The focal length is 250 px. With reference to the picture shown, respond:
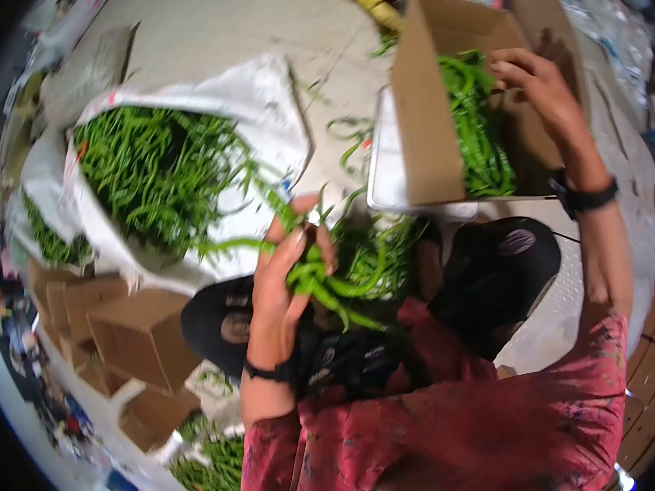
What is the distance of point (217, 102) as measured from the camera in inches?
19.85

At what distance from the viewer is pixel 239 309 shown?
0.317m

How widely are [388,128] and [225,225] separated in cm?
53.3

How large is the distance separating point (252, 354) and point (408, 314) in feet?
0.964

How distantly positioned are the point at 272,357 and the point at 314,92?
697mm

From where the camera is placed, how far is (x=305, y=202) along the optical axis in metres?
0.270

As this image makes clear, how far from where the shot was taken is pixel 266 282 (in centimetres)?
24.7

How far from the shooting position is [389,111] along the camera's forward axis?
556mm

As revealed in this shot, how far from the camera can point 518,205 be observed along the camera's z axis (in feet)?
1.949

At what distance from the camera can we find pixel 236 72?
1.801 feet

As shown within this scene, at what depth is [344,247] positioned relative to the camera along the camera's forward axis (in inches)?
27.17

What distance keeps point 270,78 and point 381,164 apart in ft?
1.299

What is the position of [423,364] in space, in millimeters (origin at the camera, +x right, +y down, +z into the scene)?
(140, 180, 328)

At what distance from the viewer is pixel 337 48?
62.3cm

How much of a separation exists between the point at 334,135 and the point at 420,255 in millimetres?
415

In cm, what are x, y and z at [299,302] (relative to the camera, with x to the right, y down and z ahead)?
(-3.2, 6.5, 28.3)

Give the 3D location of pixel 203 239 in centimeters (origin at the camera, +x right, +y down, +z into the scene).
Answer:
(-38.8, -1.6, 72.0)

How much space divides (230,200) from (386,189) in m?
0.450
